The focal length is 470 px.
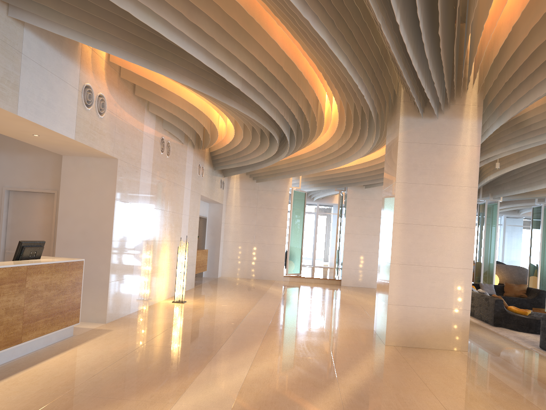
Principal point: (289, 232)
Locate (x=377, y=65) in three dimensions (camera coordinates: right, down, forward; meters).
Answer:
(1.18, -2.21, 6.30)

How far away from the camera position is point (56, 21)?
4.88 m

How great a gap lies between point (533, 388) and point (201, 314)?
562 centimetres

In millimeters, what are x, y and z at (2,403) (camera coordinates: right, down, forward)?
(-2364, 1414, 3903)

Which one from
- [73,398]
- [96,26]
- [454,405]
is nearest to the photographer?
[73,398]

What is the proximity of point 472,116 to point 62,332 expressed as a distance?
6628 millimetres

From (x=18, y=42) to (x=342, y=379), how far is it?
491 cm

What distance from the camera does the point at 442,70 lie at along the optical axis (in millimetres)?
6723

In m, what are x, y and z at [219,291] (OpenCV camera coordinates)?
(-1.89, 1.59, 12.75)

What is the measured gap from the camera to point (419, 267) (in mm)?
7230

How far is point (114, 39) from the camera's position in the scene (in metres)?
5.41

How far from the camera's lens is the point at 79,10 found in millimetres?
4981

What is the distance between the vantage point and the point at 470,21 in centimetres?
505

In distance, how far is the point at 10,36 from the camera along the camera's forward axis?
469cm

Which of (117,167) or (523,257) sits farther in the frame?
(523,257)

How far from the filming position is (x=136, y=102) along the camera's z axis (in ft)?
26.5

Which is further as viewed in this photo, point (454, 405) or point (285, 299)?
point (285, 299)

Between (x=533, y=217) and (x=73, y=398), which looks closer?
(x=73, y=398)

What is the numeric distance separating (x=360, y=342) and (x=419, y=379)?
1906mm

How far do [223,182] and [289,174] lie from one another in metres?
2.79

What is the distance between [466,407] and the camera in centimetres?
460

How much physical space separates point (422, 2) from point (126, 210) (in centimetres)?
560

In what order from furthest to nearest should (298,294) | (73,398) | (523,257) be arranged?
(523,257)
(298,294)
(73,398)
